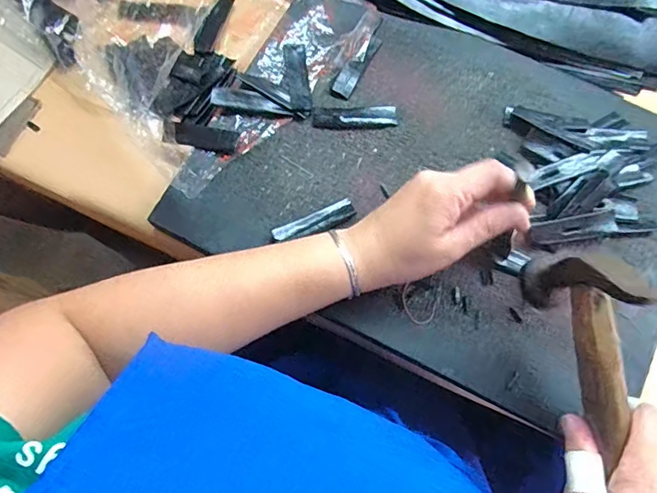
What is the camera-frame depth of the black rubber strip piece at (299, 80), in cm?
41.1
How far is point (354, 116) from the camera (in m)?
0.403
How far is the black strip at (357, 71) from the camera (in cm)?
41.7
